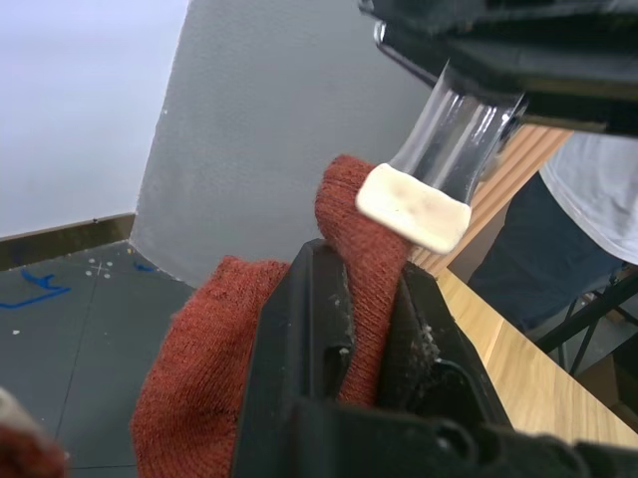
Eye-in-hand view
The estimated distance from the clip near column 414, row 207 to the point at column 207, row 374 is 54 mm.
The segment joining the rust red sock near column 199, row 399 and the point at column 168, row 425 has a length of 8 mm.
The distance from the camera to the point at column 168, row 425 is 77 mm.
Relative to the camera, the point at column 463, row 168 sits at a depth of 79 mm.
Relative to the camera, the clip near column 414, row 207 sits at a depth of 77 mm.
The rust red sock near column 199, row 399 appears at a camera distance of 79 mm.
